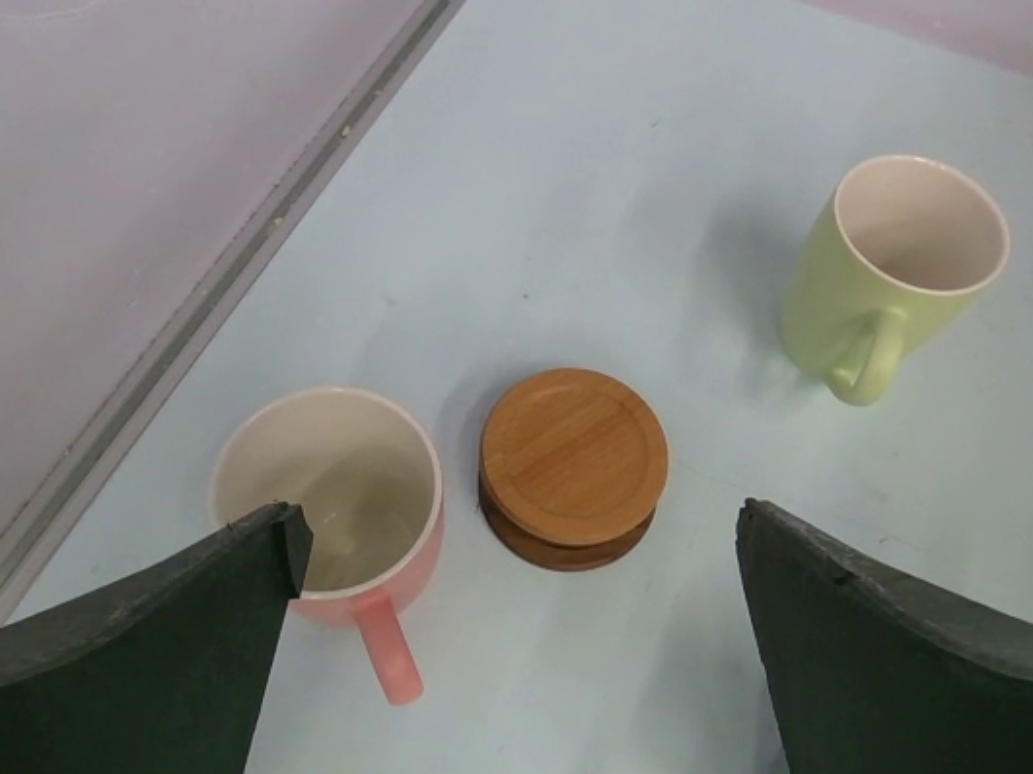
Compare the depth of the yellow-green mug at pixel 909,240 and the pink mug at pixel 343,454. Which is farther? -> The yellow-green mug
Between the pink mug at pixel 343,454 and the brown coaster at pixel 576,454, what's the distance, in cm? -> 10.9 cm
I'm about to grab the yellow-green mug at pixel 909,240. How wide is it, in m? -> 0.076 m
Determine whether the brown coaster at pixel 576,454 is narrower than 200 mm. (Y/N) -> Y
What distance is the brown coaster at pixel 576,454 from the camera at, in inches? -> 14.2 in
